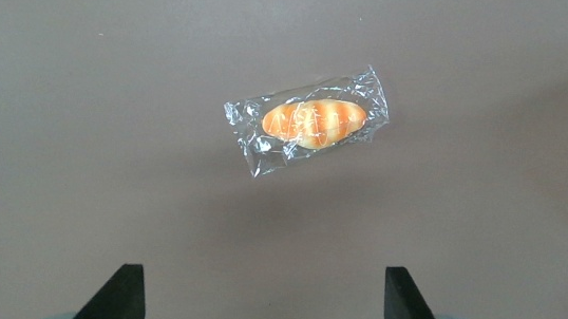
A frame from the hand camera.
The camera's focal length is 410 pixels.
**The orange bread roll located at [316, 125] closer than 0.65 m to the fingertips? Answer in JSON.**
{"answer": true}

